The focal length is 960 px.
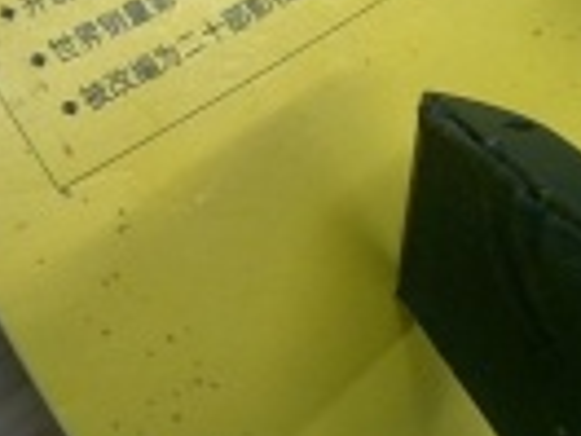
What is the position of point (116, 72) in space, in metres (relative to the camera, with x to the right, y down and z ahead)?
(-0.018, -0.015, 0.097)

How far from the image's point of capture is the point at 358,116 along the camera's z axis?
108 mm

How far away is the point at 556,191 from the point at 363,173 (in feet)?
0.094

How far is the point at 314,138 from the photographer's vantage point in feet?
0.346

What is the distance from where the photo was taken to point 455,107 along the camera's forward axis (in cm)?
9.5

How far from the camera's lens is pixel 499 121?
93 mm

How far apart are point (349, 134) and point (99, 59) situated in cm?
2.9

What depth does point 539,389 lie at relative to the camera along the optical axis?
0.082 metres

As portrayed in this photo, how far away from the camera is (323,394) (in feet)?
0.327

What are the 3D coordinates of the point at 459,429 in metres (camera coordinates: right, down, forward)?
(0.016, 0.020, 0.104)

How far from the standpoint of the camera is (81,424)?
89mm

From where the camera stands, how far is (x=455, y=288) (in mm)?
93

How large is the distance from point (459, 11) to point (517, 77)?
0.010m

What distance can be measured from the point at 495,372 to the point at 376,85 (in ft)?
0.118

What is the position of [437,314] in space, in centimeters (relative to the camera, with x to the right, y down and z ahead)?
(1.3, 0.9, 9.7)

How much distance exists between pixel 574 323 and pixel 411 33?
0.049 metres

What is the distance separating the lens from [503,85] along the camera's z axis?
0.391 ft
